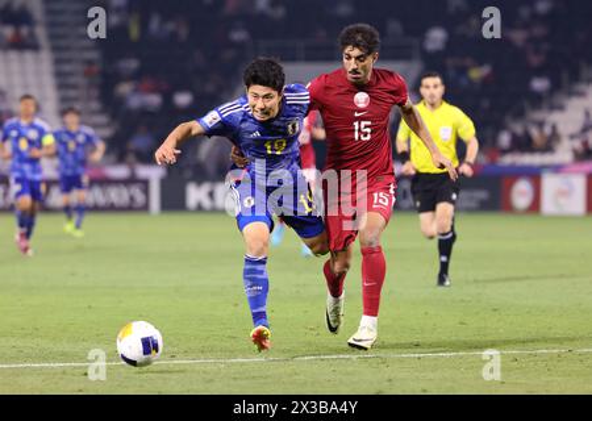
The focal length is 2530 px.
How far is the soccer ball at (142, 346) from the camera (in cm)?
1632.8
